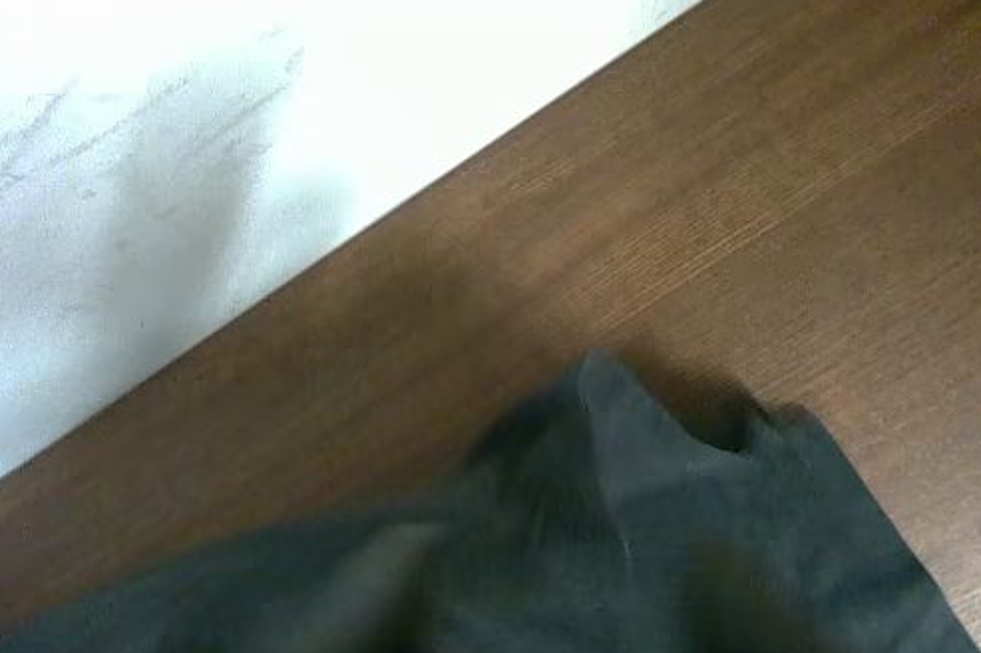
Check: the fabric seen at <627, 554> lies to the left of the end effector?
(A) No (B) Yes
(A) No
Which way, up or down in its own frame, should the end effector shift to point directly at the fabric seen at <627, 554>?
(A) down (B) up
(A) down
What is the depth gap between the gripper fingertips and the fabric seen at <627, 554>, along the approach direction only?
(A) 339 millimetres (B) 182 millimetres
(B) 182 millimetres
